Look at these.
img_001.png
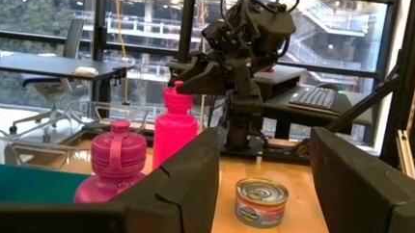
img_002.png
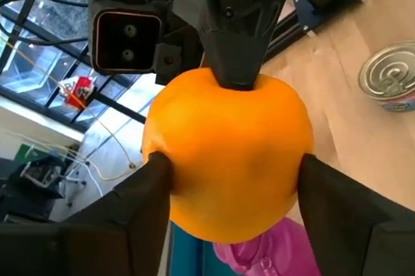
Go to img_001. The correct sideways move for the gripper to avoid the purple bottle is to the right.
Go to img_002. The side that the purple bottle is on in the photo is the right.
